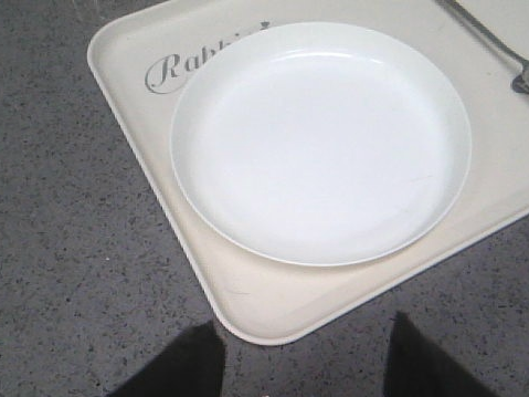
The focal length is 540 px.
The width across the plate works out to 18.4 cm.
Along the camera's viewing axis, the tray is 34.8 cm out.
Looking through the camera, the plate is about 35.5 cm away.
